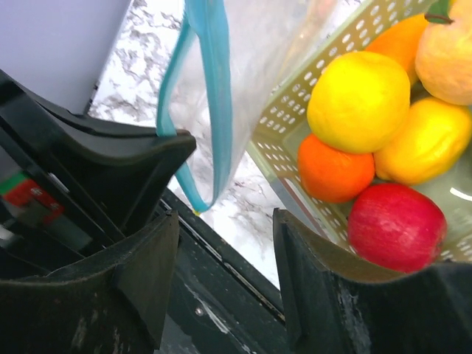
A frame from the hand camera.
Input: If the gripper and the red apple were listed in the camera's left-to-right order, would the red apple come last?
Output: Yes.
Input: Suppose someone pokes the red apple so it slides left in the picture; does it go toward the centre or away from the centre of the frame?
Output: Toward the centre.
